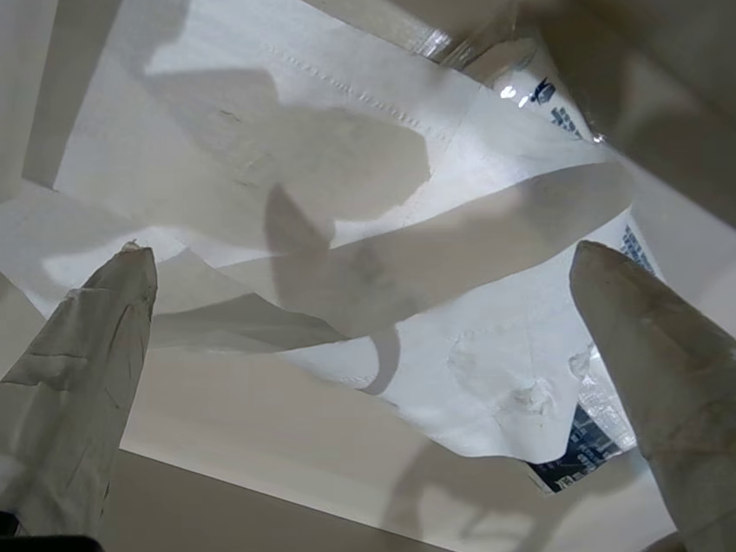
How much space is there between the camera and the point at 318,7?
0.615 feet

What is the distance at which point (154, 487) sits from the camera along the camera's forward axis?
26.8cm

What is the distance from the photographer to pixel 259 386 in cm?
26.3

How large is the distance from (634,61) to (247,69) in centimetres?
13.9

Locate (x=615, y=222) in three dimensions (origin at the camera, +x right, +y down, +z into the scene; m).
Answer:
(0.080, -0.017, 0.191)

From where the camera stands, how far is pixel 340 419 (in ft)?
0.92

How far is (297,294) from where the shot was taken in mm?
236

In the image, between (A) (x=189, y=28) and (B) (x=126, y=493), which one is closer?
(A) (x=189, y=28)

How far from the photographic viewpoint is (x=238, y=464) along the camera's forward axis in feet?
0.95

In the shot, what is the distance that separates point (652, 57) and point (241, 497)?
0.892ft

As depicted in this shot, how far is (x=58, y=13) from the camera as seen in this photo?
0.17 m

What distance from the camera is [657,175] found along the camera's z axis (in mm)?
238

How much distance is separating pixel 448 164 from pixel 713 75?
107mm

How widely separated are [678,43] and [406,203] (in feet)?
0.37

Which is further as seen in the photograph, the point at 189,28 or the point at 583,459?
the point at 583,459

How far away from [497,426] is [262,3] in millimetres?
166

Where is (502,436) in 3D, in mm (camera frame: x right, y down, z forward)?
(49, 60, 212)

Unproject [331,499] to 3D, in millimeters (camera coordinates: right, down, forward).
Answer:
(-21, 125, 310)

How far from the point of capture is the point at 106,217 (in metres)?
0.21

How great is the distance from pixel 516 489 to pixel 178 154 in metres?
0.26
